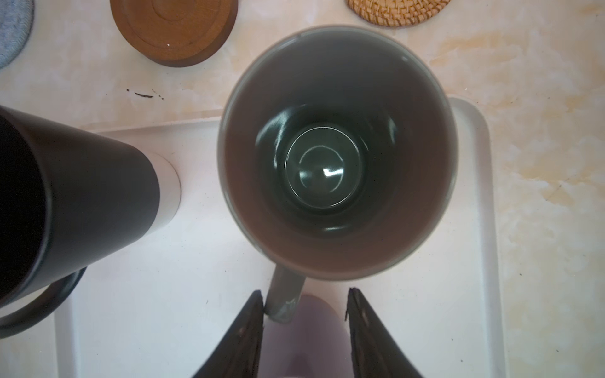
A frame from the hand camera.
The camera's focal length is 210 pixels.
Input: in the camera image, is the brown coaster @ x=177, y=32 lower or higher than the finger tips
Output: In the camera image, the brown coaster @ x=177, y=32 appears higher than the finger tips.
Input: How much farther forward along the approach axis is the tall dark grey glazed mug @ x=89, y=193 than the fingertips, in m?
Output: 0.029 meters ahead.
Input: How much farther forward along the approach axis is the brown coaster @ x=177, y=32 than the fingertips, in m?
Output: 0.157 meters ahead.
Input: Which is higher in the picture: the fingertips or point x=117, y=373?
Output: The fingertips are higher in the picture.
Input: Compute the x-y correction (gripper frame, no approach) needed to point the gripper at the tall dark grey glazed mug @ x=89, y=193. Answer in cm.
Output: The alignment correction needed for the tall dark grey glazed mug @ x=89, y=193 in the gripper's own frame is 10.4 centimeters left and 3.6 centimeters up.
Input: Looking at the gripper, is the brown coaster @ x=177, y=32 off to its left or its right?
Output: Easy: left.
